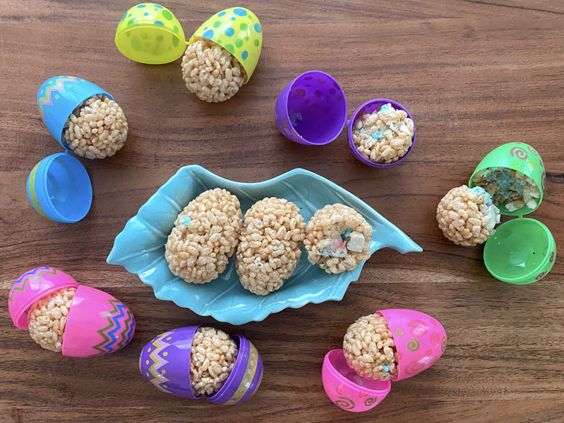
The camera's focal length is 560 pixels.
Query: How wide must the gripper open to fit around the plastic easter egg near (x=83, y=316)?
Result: ~4.4 cm.
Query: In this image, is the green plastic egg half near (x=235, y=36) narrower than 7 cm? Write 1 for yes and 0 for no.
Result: 1
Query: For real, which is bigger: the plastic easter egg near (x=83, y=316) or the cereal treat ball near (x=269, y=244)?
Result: The plastic easter egg.
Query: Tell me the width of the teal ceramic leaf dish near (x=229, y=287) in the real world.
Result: ~8.8 cm.
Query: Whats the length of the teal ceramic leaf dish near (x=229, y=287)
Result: ~19.2 cm.
